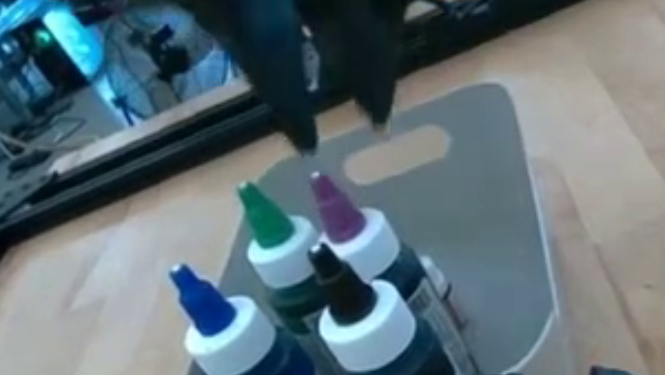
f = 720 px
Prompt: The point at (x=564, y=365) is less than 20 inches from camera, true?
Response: Yes

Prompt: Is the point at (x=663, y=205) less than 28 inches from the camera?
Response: Yes

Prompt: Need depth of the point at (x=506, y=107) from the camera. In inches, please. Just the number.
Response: 13.4

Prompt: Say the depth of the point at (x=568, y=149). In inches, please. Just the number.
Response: 16.4

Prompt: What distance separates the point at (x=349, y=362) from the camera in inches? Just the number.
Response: 8.6

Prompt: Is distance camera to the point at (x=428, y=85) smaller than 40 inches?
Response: Yes

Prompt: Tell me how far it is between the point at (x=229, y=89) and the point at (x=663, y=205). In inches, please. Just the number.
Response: 19.8

